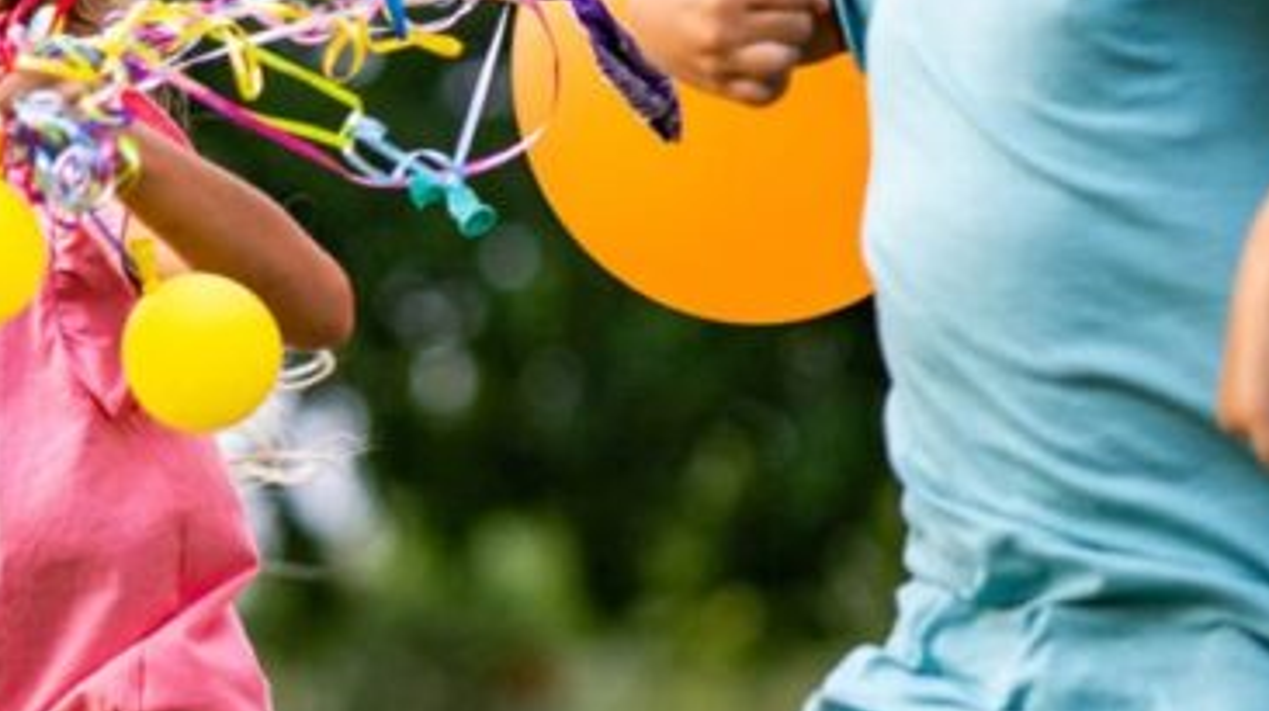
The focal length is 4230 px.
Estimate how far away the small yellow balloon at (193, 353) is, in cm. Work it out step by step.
Edge pixels: (120, 353), (286, 353)
True span ≈ 13.3 cm
Span in pixels = 286 - 120 = 166 px
Distance from the camera = focal length × true span / span in pixels = 4230 × 13.3 / 166 = 338.9 cm
